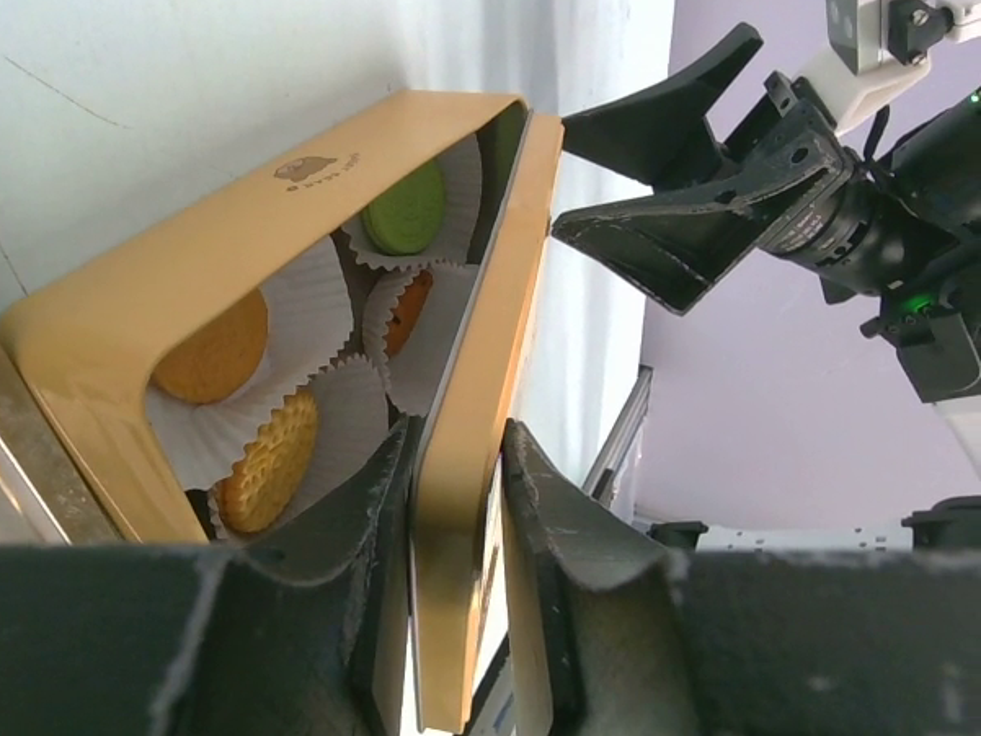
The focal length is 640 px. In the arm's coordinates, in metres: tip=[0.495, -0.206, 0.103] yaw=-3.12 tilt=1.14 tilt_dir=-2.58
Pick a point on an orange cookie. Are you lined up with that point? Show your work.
Orange cookie: at (209, 366)
Going straight down, the gripper lands at: (196, 357)
Offset right in the picture ≈ 0.004 m
Offset up in the picture ≈ -0.005 m
Picture right, in the arm's axes = (cos(yaw), sin(yaw)) = (cos(-3.12), sin(-3.12)) = (-1.000, -0.022)
Picture up, in the arm's axes = (-sin(yaw), cos(yaw)) = (0.022, -1.000)
Move = offset right * picture right + offset up * picture up = 0.004 * (-1.000, -0.022) + (-0.005) * (0.022, -1.000) = (-0.004, 0.005) m
New position = tip + move = (0.495, -0.206) + (-0.004, 0.005) = (0.491, -0.201) m
Length of the move = sqrt((-0.004)^2 + 0.005^2) = 0.006 m
Lined up (within 0.02 m)? 0.006 < 0.02, so yes
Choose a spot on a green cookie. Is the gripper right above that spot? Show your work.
Green cookie: at (402, 219)
Going straight down, the gripper lands at: (196, 357)
Offset right in the picture ≈ 0.104 m
Offset up in the picture ≈ 0.022 m
Picture right, in the arm's axes = (cos(yaw), sin(yaw)) = (cos(-3.12), sin(-3.12)) = (-1.000, -0.022)
Picture up, in the arm's axes = (-sin(yaw), cos(yaw)) = (0.022, -1.000)
Move = offset right * picture right + offset up * picture up = 0.104 * (-1.000, -0.022) + 0.022 * (0.022, -1.000) = (-0.104, -0.024) m
New position = tip + move = (0.495, -0.206) + (-0.104, -0.024) = (0.391, -0.230) m
Length of the move = sqrt((-0.104)^2 + (-0.024)^2) = 0.107 m
Lined up (within 0.02 m)? 0.107 >= 0.02, so no
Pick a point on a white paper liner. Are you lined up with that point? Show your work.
White paper liner: at (461, 162)
Going straight down, the gripper lands at: (196, 357)
Offset right in the picture ≈ 0.138 m
Offset up in the picture ≈ 0.042 m
Picture right, in the arm's axes = (cos(yaw), sin(yaw)) = (cos(-3.12), sin(-3.12)) = (-1.000, -0.022)
Picture up, in the arm's axes = (-sin(yaw), cos(yaw)) = (0.022, -1.000)
Move = offset right * picture right + offset up * picture up = 0.138 * (-1.000, -0.022) + 0.042 * (0.022, -1.000) = (-0.137, -0.045) m
New position = tip + move = (0.495, -0.206) + (-0.137, -0.045) = (0.358, -0.251) m
Length of the move = sqrt((-0.137)^2 + (-0.045)^2) = 0.144 m
Lined up (within 0.02 m)? 0.144 >= 0.02, so no
